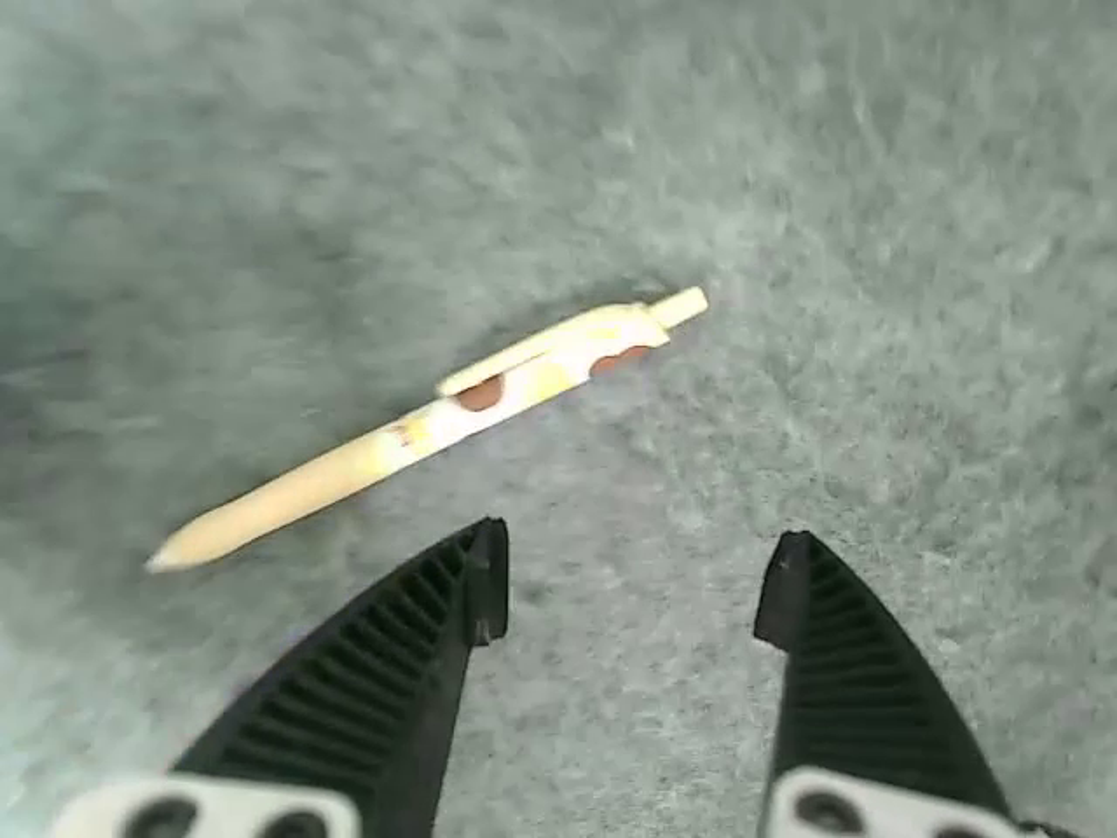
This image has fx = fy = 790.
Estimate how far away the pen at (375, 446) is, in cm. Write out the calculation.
Actual span ~ 15.2 cm
Edge pixels: (152, 555), (700, 290)
Span in pixels = sqrt((700 - 152)**2 + (555 - 290)**2) = 609 px
Depth = focal length * actual span / span in pixels = 790 * 15.2 / 609 = 19.7 cm
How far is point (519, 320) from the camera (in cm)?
17.8
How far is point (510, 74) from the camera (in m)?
0.16
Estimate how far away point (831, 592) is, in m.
0.11
